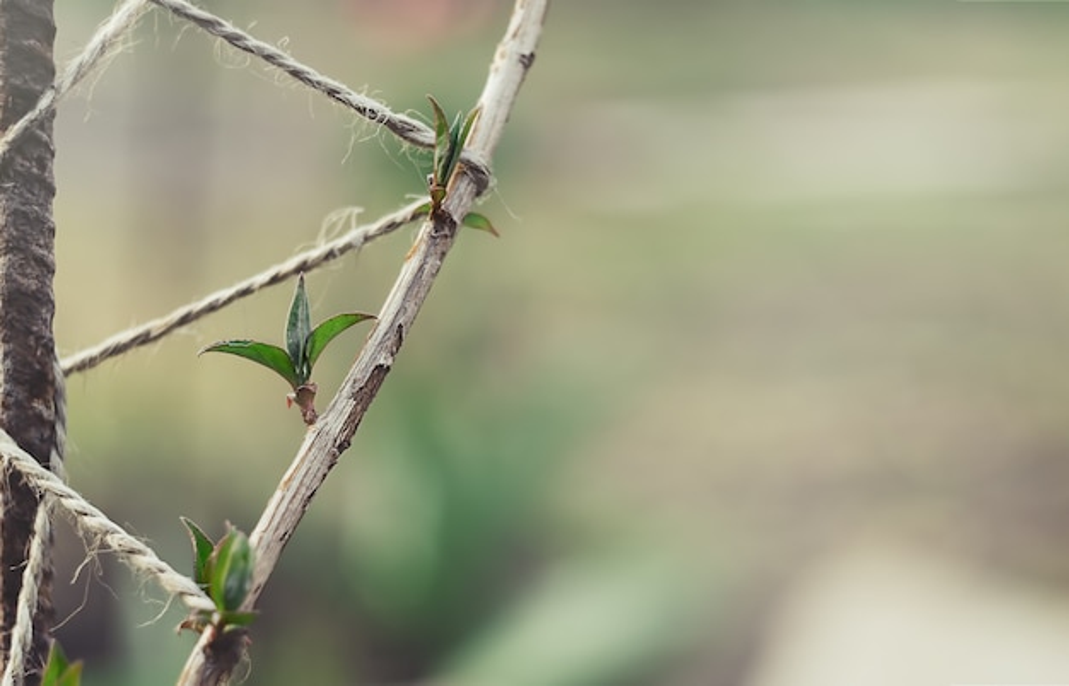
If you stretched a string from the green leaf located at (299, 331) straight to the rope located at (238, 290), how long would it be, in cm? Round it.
4

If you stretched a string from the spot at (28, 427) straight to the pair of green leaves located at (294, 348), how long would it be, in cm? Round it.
7

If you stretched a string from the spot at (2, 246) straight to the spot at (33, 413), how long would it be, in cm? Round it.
4

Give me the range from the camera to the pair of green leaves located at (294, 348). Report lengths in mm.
331

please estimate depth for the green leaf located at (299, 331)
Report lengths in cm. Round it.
33

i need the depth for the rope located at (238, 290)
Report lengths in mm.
363

